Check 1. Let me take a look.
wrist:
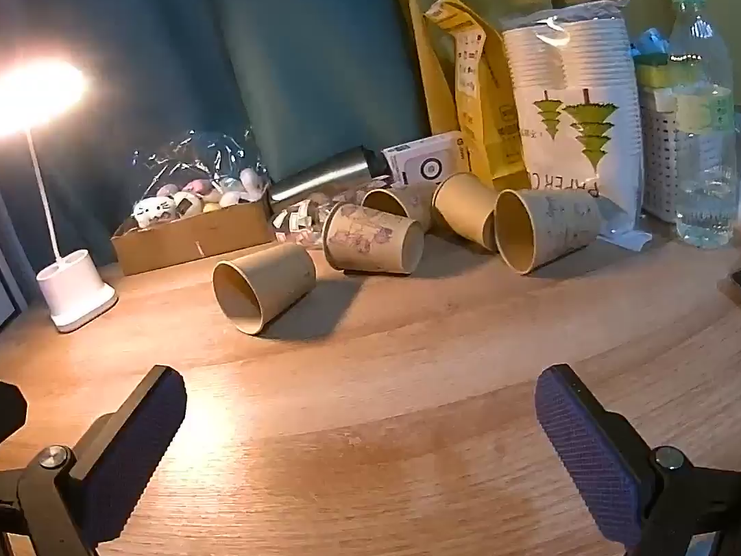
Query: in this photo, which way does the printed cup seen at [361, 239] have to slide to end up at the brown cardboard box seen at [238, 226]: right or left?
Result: Left
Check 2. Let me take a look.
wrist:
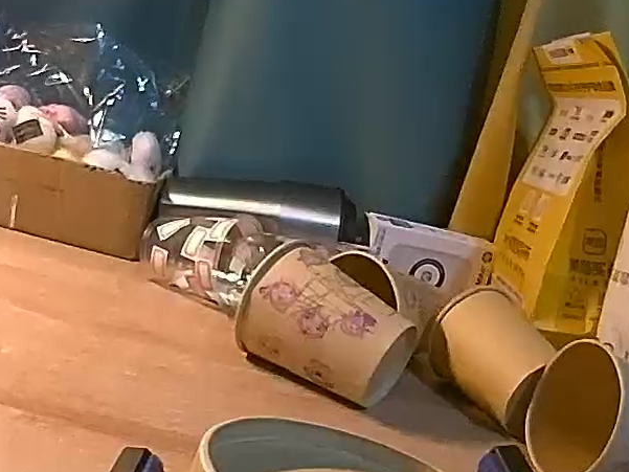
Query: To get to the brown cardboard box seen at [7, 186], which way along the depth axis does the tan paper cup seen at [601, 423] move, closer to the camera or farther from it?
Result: Farther
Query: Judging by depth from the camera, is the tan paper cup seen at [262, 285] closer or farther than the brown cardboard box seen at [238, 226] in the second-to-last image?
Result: Closer
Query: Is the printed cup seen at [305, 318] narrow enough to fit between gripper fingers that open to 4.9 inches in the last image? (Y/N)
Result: Y
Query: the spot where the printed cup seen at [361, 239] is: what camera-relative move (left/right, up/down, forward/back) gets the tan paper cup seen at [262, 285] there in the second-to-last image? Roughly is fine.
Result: Right: 3 inches, up: 2 inches and forward: 2 inches
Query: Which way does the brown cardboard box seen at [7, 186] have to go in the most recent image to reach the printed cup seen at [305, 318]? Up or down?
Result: Down
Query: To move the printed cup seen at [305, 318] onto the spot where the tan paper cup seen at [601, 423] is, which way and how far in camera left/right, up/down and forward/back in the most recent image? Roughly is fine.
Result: Right: 6 inches, down: 2 inches and back: 1 inch
